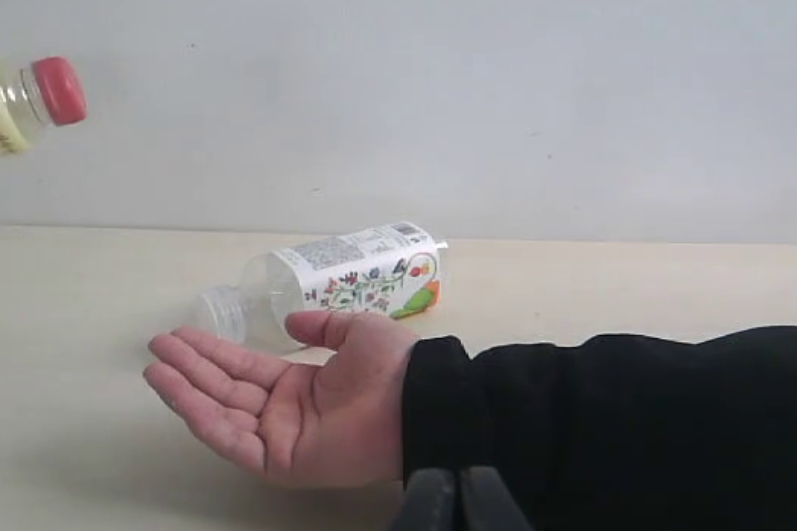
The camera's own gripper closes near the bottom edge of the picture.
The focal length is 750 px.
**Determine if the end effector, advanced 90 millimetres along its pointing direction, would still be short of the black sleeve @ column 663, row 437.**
yes

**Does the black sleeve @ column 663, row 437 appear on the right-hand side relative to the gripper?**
yes

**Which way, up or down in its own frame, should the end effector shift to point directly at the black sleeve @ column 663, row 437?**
down

